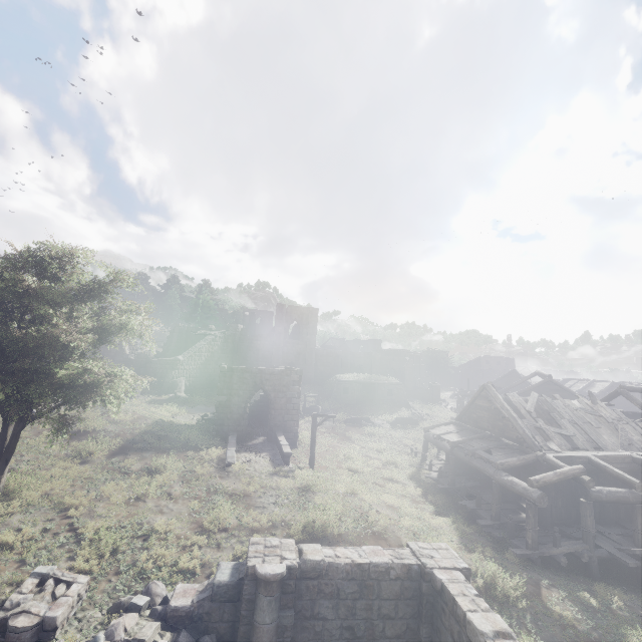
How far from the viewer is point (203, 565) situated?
34.1 ft

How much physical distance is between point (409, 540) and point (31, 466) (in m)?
17.1

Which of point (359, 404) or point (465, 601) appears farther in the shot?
point (359, 404)

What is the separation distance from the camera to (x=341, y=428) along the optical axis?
29875 millimetres

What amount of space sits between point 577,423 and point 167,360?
1395 inches

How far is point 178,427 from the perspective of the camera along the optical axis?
20.9 m

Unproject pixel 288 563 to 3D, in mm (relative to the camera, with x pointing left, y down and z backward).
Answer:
(834, 6197, -8211)

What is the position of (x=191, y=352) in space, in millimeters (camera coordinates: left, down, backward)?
(14607, 3553, -36094)

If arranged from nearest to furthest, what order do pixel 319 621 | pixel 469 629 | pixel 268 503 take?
pixel 469 629 → pixel 319 621 → pixel 268 503

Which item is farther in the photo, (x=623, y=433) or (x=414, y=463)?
(x=414, y=463)

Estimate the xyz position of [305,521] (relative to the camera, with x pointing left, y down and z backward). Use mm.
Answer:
(631, 8119, -13023)

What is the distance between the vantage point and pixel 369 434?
95.6ft

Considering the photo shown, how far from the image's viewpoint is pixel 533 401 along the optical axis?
19797 millimetres

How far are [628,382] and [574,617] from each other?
4750cm

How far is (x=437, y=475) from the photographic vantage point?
69.9 feet

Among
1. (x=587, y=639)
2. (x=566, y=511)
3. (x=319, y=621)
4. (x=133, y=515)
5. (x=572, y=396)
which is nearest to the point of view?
(x=319, y=621)

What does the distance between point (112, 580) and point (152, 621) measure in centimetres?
240

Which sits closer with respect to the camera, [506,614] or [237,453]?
[506,614]

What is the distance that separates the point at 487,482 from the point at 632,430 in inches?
332

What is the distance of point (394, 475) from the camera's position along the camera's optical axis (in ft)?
68.3

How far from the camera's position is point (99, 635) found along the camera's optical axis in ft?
23.1

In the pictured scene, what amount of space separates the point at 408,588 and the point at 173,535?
27.1ft

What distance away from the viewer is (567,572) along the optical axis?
1277 centimetres
